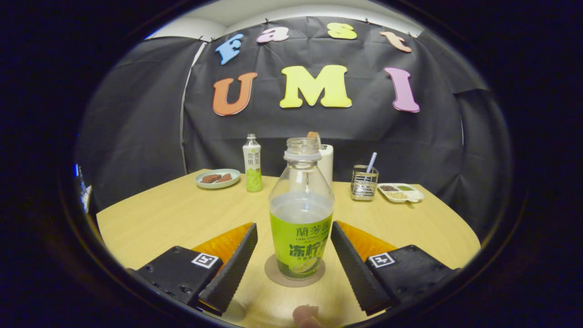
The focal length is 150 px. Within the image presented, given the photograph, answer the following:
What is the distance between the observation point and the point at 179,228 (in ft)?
0.717

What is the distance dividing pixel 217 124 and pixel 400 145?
0.983 metres

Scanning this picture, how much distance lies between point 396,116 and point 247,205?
0.737m

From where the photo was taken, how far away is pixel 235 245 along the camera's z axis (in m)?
0.096

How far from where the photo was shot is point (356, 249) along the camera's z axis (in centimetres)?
8.9

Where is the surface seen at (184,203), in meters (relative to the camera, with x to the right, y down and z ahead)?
(-0.341, 0.127, 0.339)

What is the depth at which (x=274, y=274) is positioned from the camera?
0.157 meters

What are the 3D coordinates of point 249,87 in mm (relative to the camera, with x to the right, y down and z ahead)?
(-252, -503, 668)

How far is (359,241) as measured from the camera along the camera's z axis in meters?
0.101

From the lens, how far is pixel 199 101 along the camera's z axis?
72.9 centimetres

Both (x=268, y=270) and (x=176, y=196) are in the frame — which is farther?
(x=176, y=196)

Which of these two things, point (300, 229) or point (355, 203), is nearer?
point (300, 229)

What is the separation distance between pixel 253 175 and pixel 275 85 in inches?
21.22

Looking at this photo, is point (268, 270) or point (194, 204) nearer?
point (268, 270)

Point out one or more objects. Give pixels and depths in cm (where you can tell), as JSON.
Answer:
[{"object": "white container", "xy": [326, 161], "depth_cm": 36.7}, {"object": "round brown coaster", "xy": [273, 272], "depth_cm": 16.2}, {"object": "uncapped clear bottle", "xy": [301, 214]}, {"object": "wooden table", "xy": [173, 214]}, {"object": "white divided dish", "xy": [400, 192], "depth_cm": 41.4}, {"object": "straw", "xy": [371, 162], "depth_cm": 47.2}]

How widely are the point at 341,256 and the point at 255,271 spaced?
146mm

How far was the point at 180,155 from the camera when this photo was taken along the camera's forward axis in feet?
2.656

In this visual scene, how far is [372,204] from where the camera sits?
388 millimetres
